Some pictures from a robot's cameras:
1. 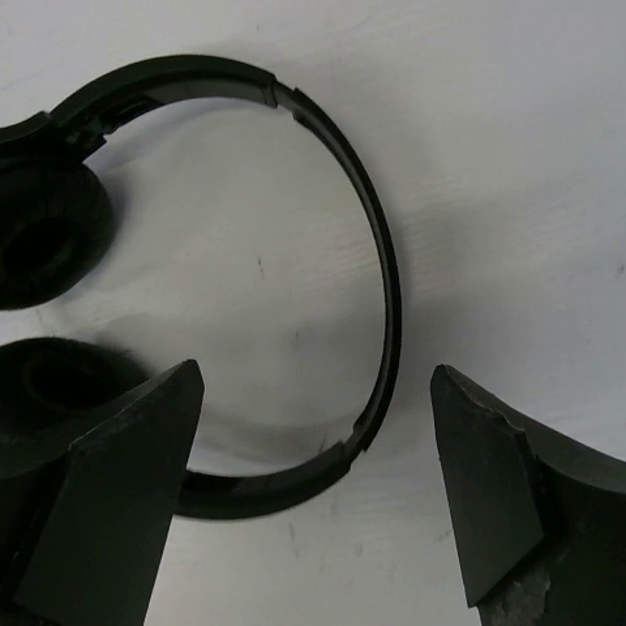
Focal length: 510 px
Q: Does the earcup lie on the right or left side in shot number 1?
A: Left.
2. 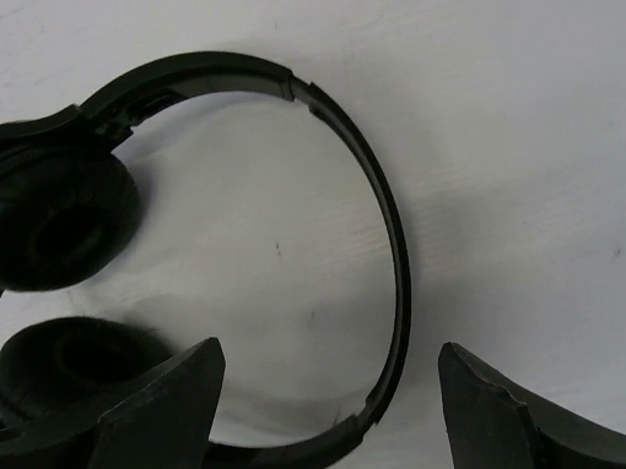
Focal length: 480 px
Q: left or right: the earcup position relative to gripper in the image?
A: Left.
